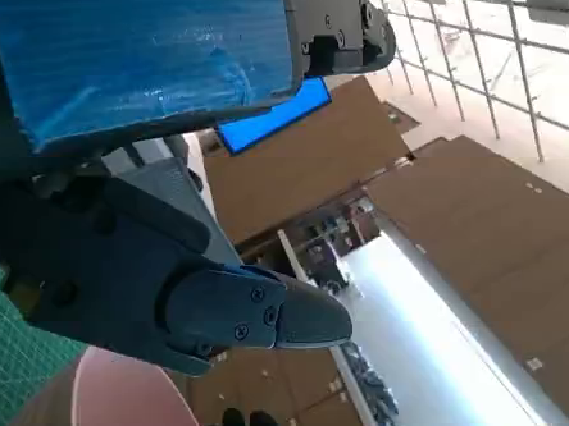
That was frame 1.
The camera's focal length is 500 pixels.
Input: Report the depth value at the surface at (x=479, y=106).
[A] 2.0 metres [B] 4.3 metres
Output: [B] 4.3 metres
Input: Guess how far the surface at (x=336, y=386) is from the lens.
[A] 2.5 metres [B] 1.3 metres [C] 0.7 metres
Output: [A] 2.5 metres
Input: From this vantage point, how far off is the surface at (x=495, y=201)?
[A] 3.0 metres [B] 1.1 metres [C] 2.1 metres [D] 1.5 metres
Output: [A] 3.0 metres
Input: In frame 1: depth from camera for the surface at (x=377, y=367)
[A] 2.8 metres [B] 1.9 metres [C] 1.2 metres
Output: [A] 2.8 metres
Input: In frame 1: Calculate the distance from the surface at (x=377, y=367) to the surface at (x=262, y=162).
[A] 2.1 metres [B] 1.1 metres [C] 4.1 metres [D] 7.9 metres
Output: [A] 2.1 metres
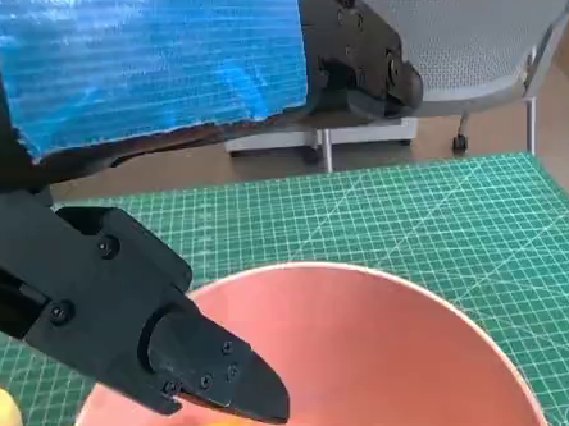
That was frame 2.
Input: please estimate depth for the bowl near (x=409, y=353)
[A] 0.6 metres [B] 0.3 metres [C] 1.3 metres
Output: [B] 0.3 metres
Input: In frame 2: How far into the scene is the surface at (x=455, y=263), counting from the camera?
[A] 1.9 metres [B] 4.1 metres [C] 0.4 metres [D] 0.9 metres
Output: [C] 0.4 metres
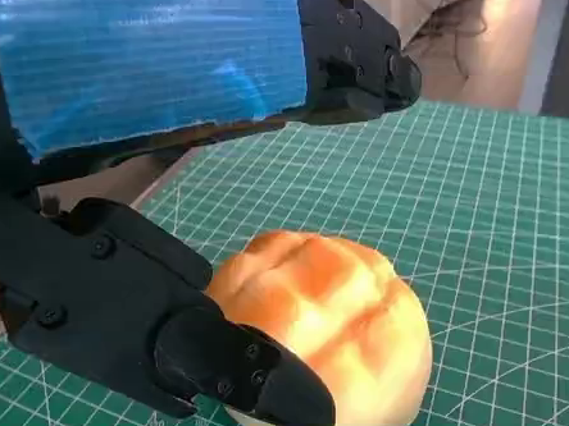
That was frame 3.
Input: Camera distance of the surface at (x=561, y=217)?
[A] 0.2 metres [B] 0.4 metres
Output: [A] 0.2 metres
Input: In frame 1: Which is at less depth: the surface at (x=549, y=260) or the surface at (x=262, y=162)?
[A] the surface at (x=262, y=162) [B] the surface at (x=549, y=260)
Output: [B] the surface at (x=549, y=260)
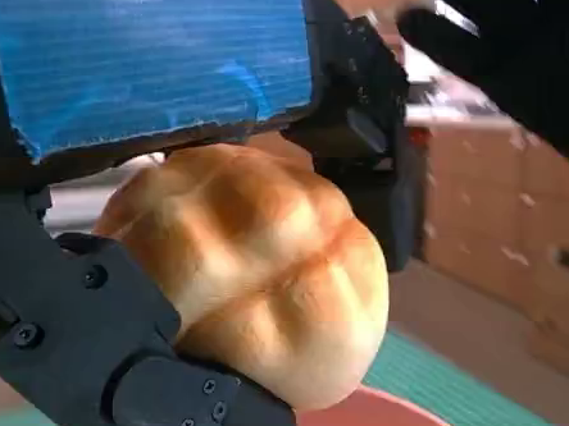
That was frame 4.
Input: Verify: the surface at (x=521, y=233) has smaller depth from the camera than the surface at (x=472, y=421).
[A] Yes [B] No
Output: [B] No
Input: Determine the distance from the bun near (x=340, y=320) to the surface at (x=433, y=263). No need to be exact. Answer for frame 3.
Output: 0.1 metres.
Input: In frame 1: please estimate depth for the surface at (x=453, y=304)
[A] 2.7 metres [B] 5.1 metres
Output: [A] 2.7 metres
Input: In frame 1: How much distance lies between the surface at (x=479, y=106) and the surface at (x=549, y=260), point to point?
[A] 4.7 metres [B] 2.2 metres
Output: [B] 2.2 metres
